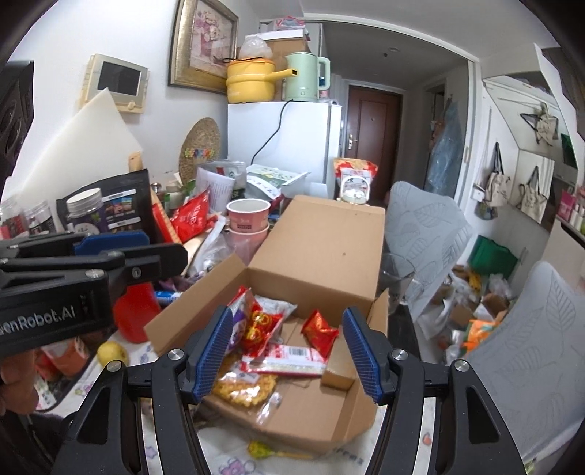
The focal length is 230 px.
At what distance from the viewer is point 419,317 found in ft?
4.399

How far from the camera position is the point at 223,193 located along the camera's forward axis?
532mm

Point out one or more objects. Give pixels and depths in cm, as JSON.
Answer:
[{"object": "flat white-and-red barcoded pack", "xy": [289, 360], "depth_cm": 30.4}, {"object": "small red packet", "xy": [320, 329], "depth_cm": 33.6}, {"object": "red-and-gold packet", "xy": [258, 323], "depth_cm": 31.5}]

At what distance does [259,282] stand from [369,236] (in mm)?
234

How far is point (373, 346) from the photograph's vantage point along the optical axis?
0.081m

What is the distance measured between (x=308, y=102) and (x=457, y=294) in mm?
1495

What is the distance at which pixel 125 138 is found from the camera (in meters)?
0.431

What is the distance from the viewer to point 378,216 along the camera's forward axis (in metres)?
0.473

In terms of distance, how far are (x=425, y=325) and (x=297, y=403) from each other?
1404mm

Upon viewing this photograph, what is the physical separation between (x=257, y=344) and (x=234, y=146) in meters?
0.910

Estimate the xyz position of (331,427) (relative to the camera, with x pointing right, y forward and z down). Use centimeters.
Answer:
(5.7, 22.6, 23.6)

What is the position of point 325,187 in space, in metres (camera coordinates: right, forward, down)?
(0.120, 0.693, -0.196)

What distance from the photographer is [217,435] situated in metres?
0.207

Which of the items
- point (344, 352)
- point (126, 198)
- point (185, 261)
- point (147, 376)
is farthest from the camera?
point (126, 198)

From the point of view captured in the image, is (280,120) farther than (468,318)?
No

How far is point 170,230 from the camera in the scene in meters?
0.411

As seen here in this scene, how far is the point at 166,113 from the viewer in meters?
0.591

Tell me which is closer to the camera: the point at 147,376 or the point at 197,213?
the point at 147,376
